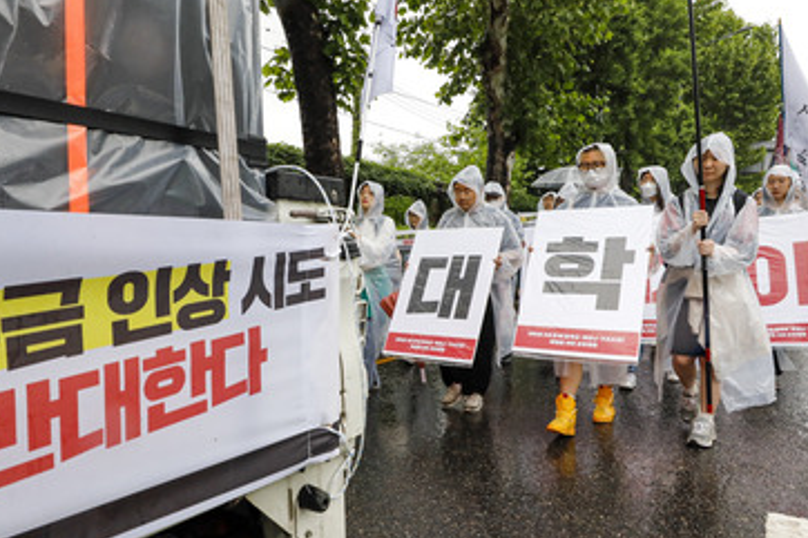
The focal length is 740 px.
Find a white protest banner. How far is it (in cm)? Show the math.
Pixel: (585, 284)
Endpoints: (561, 356), (612, 208)
Apparent span = √((612 - 561)² + (356 - 208)²) = 157 px
Actual span ≈ 85.1 cm
Depth = focal length · actual span / apparent span = 740 · 85.1 / 157 = 401.1 cm
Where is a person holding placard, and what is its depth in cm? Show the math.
Pixel: (722, 295)
Endpoints: (706, 139), (715, 440)
Apparent span = √((715 - 706)² + (440 - 139)²) = 301 px
Actual span ≈ 158.1 cm
Depth = focal length · actual span / apparent span = 740 · 158.1 / 301 = 388.7 cm
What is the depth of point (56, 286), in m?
1.515
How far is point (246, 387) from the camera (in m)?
1.792
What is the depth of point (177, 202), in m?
1.804
